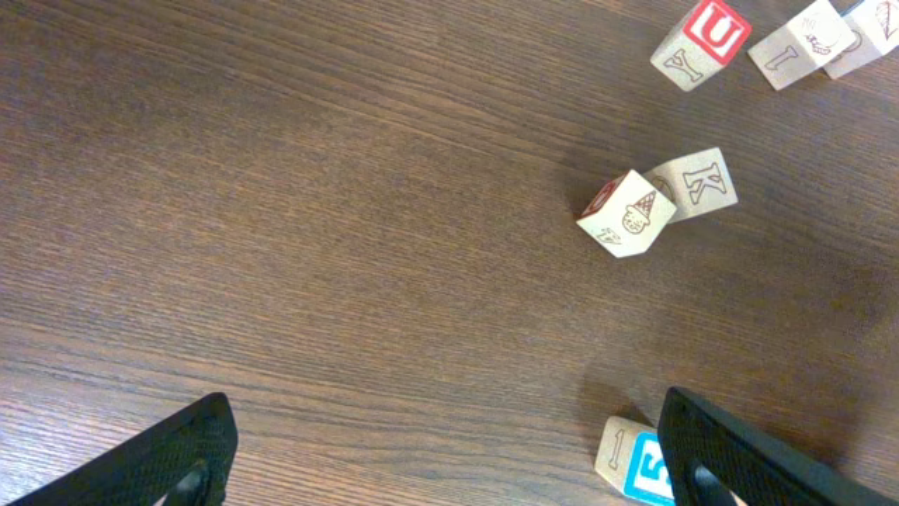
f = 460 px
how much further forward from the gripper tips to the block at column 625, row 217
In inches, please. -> 5.3 in.
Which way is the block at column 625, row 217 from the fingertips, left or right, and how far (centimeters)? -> Right: 8.5 cm.
